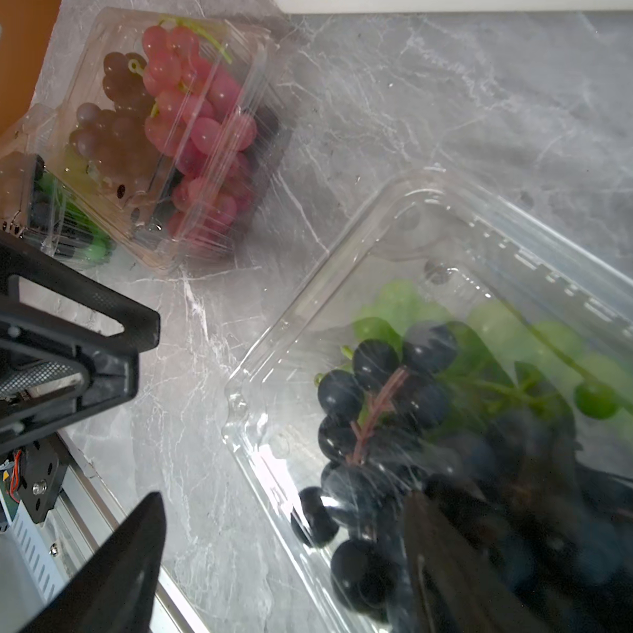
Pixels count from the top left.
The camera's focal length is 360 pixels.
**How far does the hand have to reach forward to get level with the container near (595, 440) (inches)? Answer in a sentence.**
The approach-axis offset between the TCP and the container near (595, 440) is 1.6 in.

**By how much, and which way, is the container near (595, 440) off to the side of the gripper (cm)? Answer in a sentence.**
Relative to the jaws, the side-to-side position of the container near (595, 440) is 12.1 cm right.

